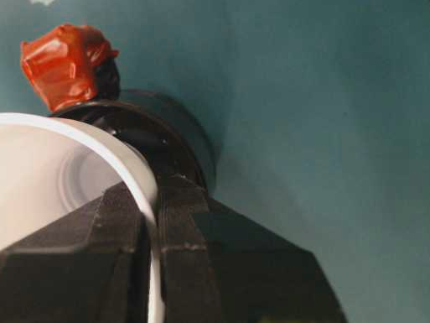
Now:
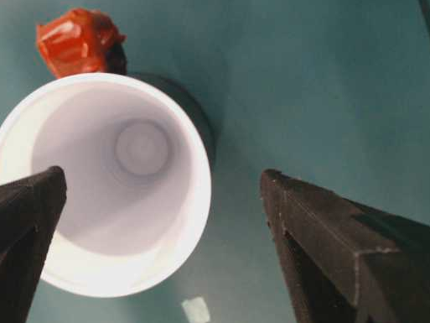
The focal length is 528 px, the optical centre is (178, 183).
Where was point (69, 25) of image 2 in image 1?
[56, 43]
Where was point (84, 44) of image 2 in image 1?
[71, 63]
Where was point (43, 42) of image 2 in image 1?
[27, 62]
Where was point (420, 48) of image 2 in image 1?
out of view
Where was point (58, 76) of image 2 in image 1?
[43, 98]
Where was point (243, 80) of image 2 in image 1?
[245, 96]
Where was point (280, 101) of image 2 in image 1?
[284, 118]
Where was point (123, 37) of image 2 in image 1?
[116, 52]
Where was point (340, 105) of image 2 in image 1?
[349, 122]
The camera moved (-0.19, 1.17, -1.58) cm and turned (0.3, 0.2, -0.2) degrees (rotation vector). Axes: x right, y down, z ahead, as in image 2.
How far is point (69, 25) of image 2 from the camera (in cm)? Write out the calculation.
Same point in image 1: (56, 43)
Lens distortion: small
With the camera's turn undone = (56, 43) rotated by (-0.3, -0.2, 0.2) degrees = (55, 45)
Disparity in y = 45 - 25 = 20 px
Pixels from centre = 45 - 183 = -138 px
Depth = (focal length × move down - pixels from centre × move ahead) / disparity = (528 × 1.17 - (-138) × (-1.58)) / 20 = (617.76 - 218.04) / 20 = 399.72 / 20 = 20.0 cm
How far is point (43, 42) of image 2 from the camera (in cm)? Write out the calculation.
Same point in image 1: (27, 62)
Lens distortion: small
With the camera's turn undone = (27, 62) rotated by (-0.3, -0.2, 0.2) degrees = (26, 64)
Disparity in y = 64 - 42 = 22 px
Pixels from centre = 64 - 183 = -119 px
Depth = (focal length × move down - pixels from centre × move ahead) / disparity = (528 × 1.17 - (-119) × (-1.58)) / 22 = (617.76 - 188.02) / 22 = 429.74 / 22 = 19.5 cm
